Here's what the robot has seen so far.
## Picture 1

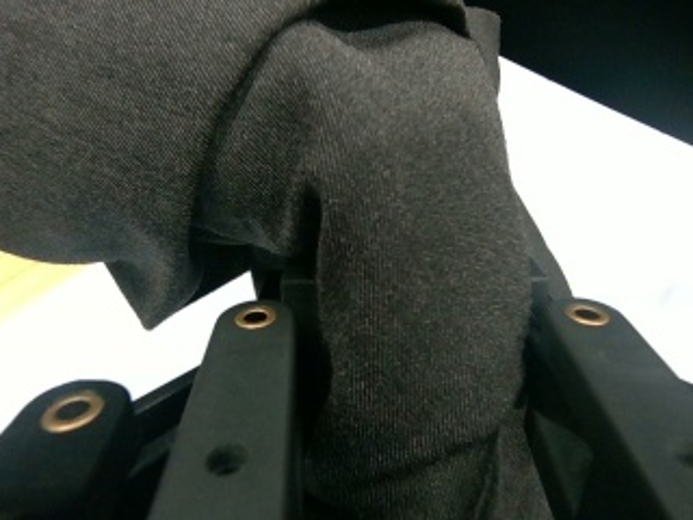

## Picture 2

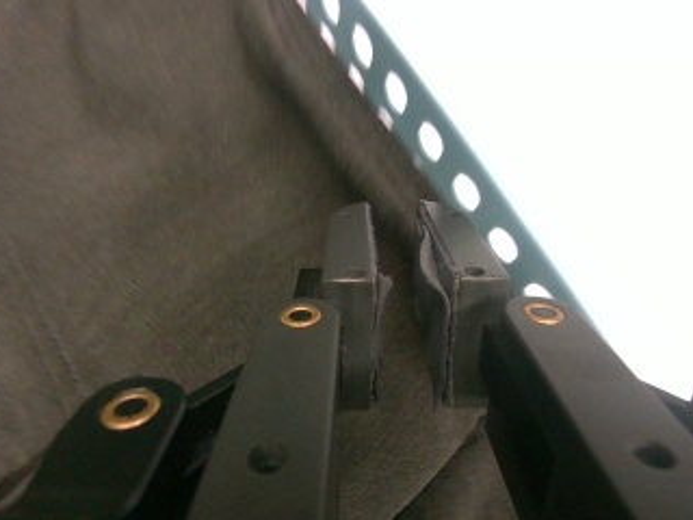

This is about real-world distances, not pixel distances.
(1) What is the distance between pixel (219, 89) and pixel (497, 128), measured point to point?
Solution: roughly 0.118 metres
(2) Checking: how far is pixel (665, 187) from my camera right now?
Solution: It's about 0.192 metres away.
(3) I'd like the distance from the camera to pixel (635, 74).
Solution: 0.202 metres.
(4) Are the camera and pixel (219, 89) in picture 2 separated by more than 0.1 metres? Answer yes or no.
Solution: yes
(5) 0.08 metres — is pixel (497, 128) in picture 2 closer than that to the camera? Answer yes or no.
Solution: no
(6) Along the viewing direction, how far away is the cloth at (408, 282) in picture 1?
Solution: The depth is 0.073 metres.
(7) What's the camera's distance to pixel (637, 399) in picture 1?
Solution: The camera is 0.058 metres from pixel (637, 399) in picture 1.
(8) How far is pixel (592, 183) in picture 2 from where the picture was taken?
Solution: About 0.192 metres from the camera.
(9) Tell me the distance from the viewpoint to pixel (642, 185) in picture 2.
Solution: 0.192 metres.
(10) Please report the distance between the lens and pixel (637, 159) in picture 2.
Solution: 0.194 metres.
